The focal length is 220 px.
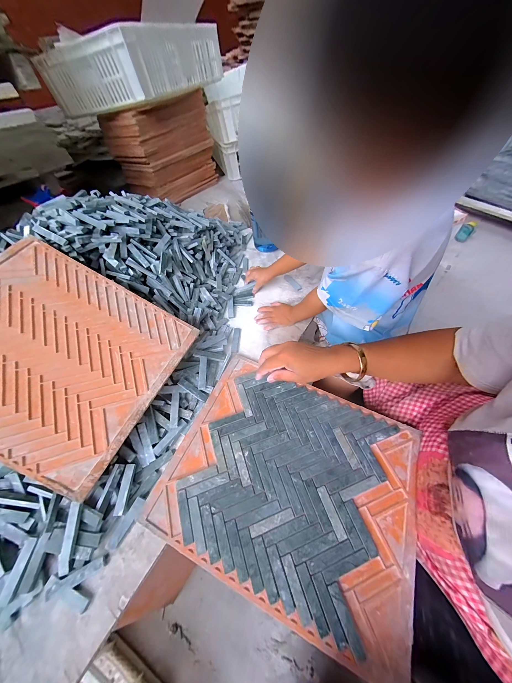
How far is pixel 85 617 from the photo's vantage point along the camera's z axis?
0.263 m

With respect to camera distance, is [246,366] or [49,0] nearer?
[246,366]

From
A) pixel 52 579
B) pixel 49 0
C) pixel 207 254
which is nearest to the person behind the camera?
pixel 52 579

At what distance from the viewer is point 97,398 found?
13.55 inches

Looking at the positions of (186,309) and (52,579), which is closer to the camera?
(52,579)

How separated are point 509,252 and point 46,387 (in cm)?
199.7

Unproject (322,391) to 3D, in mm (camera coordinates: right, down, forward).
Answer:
(126, 94, 414)

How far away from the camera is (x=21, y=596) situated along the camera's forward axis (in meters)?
0.271

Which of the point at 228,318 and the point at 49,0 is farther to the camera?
the point at 49,0

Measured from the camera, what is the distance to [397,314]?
1.273 ft

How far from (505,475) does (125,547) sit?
44.4 centimetres

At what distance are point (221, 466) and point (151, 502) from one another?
109mm

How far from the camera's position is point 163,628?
0.545 m

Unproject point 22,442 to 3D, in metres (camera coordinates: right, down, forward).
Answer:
(-0.317, 0.137, 0.300)

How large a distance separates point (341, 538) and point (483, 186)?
2.026 meters

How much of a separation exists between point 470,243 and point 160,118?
170.4 cm

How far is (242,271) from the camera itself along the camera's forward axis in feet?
2.023

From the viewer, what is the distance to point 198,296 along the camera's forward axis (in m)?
0.534

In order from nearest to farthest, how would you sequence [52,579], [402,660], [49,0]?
[402,660]
[52,579]
[49,0]

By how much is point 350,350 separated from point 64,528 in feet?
1.532

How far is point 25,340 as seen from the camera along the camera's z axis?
343mm

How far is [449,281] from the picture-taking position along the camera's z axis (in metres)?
1.185

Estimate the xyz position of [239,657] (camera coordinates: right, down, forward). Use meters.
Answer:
(-0.040, 0.740, 0.518)
